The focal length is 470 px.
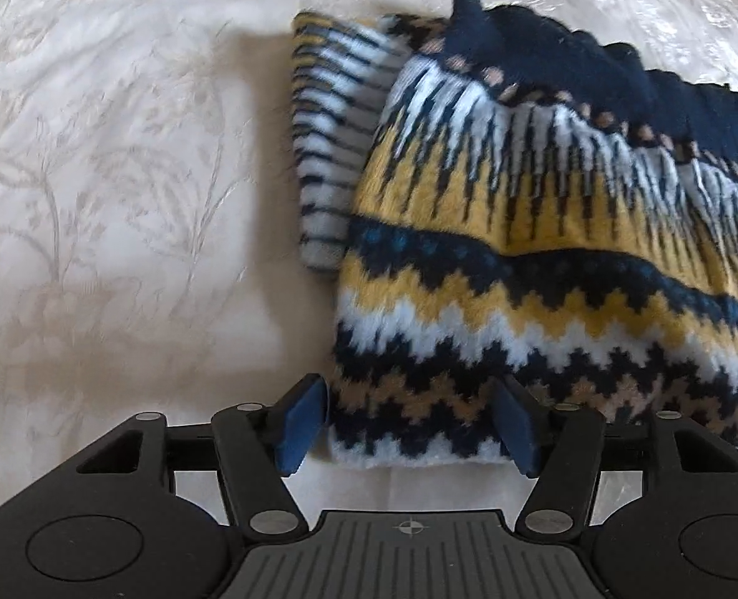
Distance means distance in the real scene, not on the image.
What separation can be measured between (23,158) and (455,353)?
0.216 metres

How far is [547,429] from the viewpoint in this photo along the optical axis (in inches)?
3.76

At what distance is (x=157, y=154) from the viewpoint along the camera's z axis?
0.604 feet

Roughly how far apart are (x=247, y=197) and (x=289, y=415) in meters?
0.105

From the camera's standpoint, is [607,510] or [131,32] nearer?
[607,510]

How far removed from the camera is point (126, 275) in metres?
0.161

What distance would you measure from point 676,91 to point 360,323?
25.4 cm

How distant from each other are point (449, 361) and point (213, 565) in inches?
4.35

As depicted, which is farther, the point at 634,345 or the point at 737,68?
the point at 737,68

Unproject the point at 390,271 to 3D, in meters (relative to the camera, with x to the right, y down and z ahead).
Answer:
(0.007, -0.010, 0.161)

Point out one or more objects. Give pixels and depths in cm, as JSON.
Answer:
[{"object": "cream bedspread", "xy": [104, 143], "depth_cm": 18.2}]

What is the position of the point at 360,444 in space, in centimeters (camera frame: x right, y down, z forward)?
(-0.3, 4.7, 14.5)

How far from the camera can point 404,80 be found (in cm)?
19.3

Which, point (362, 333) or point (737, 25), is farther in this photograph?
point (737, 25)

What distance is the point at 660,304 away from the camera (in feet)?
0.480

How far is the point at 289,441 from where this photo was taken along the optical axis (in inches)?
4.13

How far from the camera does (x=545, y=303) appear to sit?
162 mm

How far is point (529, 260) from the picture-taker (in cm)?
17.1
